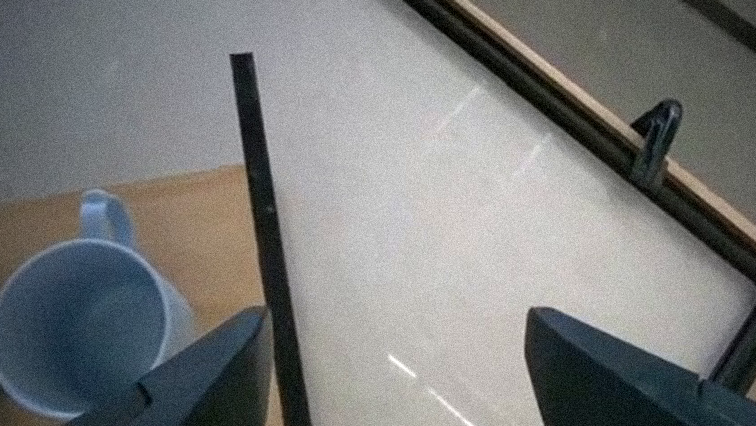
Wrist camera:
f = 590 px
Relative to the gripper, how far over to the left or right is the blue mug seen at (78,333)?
0.186 m to the left.
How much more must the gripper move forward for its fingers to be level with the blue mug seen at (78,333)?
0.219 m.
